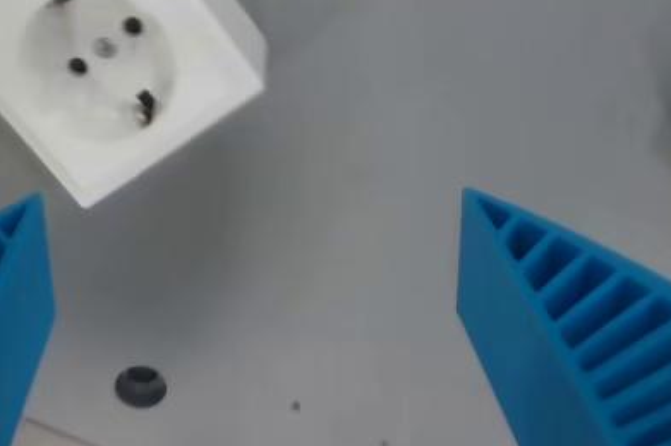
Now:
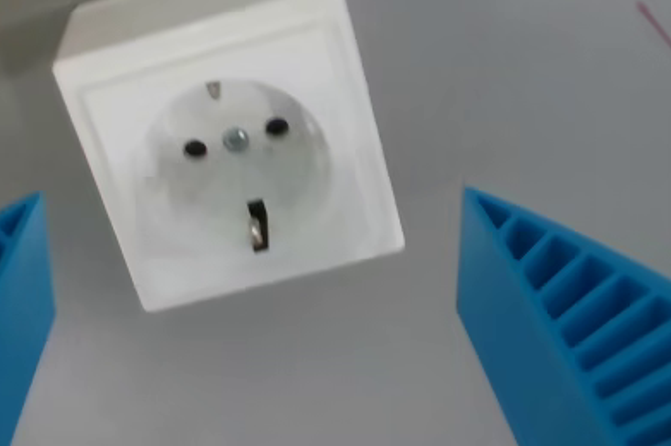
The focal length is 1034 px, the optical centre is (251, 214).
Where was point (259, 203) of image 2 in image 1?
[145, 93]
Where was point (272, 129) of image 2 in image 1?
[130, 29]
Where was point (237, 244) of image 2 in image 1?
[130, 128]
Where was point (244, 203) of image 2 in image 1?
[134, 97]
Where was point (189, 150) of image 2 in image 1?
[73, 68]
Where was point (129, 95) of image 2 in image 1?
out of view
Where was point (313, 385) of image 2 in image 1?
[282, 243]
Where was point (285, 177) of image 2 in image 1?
[153, 64]
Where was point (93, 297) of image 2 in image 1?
[74, 226]
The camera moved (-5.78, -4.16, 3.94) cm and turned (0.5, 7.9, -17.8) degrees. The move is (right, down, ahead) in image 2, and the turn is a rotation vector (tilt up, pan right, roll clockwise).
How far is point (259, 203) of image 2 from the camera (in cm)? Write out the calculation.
Same point in image 1: (145, 93)
Lens distortion: small
With the camera's turn undone = (145, 93) rotated by (-0.5, -7.9, 17.8) degrees = (43, 50)
Shift in x = 43 - 259 = -216 px
Pixels from centre = 43 - 251 = -208 px
Depth = (focal length * move right - pixels from centre * move ahead) / shift = (1034 * (-5.78) - (-208) * 3.94) / (-216) = (-5976.52 - (-819.52)) / (-216) = -5157 / (-216) = 23.9 cm
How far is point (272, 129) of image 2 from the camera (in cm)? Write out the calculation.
Same point in image 1: (130, 29)
Lens distortion: small
With the camera's turn undone = (130, 29) rotated by (-0.5, -7.9, 17.8) degrees = (48, -17)
Shift in x = 48 - 272 = -224 px
Pixels from centre = 48 - 251 = -203 px
Depth = (focal length * move right - pixels from centre * move ahead) / shift = (1034 * (-5.78) - (-203) * 3.94) / (-224) = (-5976.52 - (-799.82)) / (-224) = -5176.7 / (-224) = 23.1 cm
